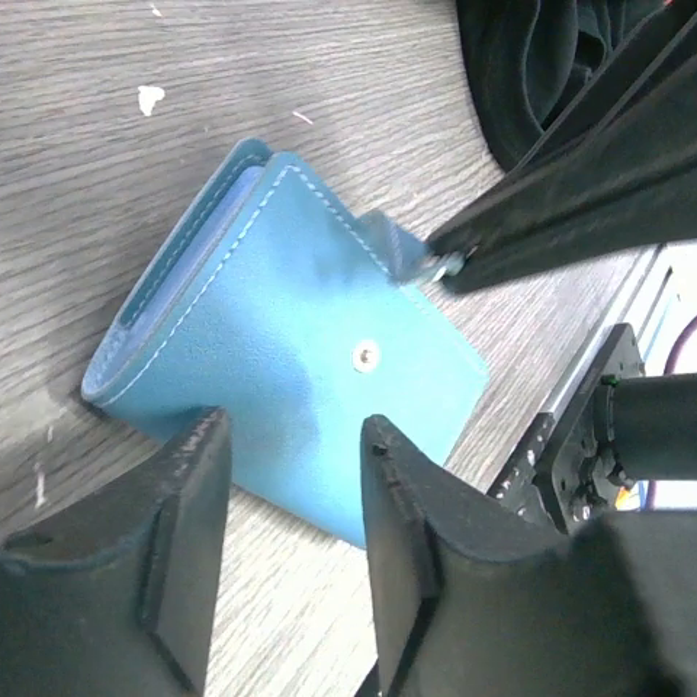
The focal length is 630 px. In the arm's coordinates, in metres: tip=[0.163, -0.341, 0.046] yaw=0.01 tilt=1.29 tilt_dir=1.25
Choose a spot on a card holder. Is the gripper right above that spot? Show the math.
Card holder: pixel (275, 327)
Spot straight below the gripper: (268, 431)
Gap right in the image ≈ -0.008 m
Gap up in the image ≈ 0.023 m
Image right, in the arm's axes = (cos(yaw), sin(yaw)) = (cos(0.01), sin(0.01)) = (1.000, 0.010)
Image up, in the arm's axes = (-sin(yaw), cos(yaw)) = (-0.010, 1.000)
Move = gap right × image right + gap up × image up = -0.008 × (1.000, 0.010) + 0.023 × (-0.010, 1.000) = (-0.008, 0.023) m
Goal = tip + move = (0.163, -0.341) + (-0.008, 0.023) = (0.155, -0.318) m
Length of the move = √((-0.008)² + 0.023²) = 0.024 m
Lined up (within 0.02 m)? 0.024 ≥ 0.02, so no
